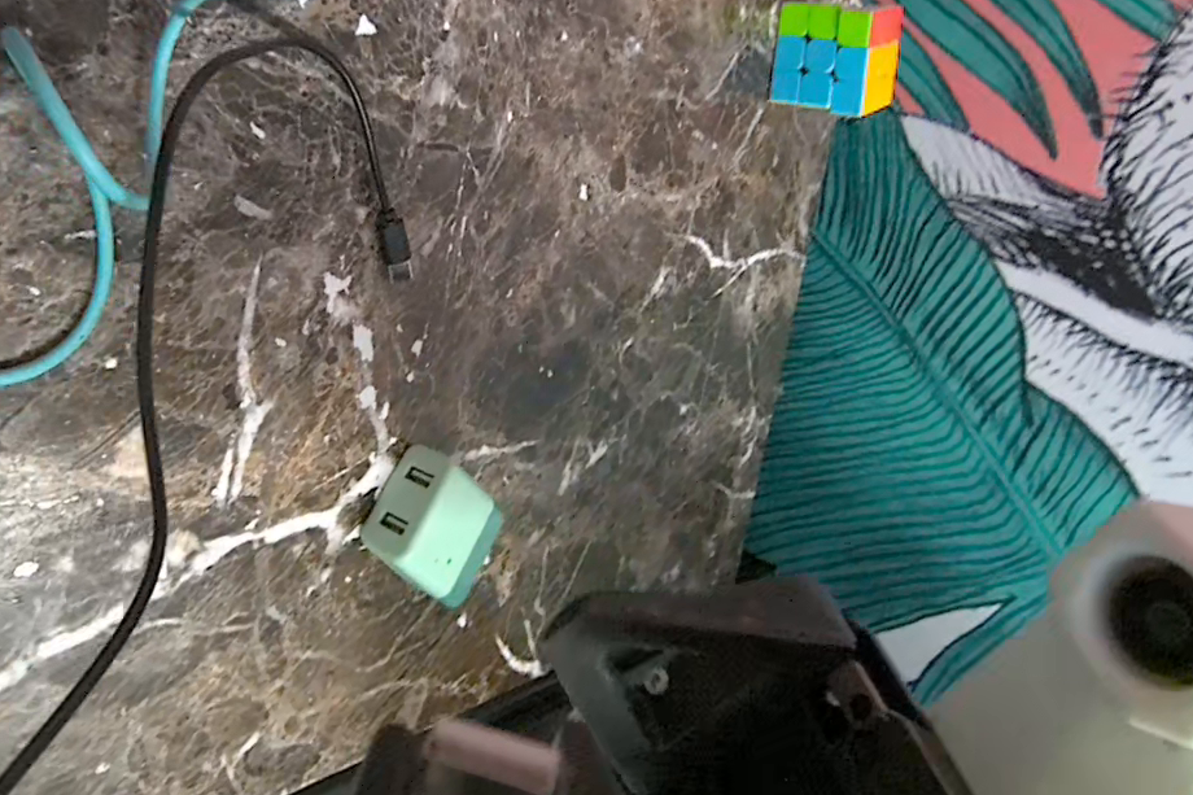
The physical width of the green charger block comes out to 4.7 centimeters.
The z-distance from the camera to the green charger block is 31.1 centimeters.
